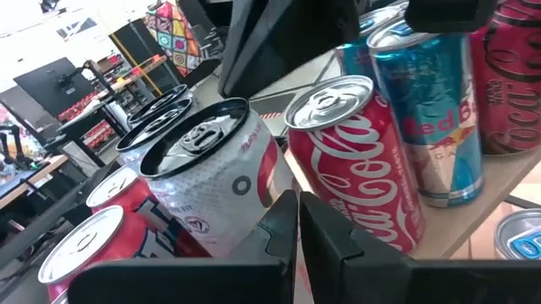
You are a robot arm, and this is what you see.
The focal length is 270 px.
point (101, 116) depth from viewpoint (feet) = 9.6
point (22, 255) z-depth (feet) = 7.4
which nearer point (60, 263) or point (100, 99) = point (60, 263)
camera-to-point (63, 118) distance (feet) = 8.7
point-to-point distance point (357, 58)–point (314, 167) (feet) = 0.3
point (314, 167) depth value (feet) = 0.5
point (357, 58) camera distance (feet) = 0.7
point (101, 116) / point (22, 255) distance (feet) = 4.7
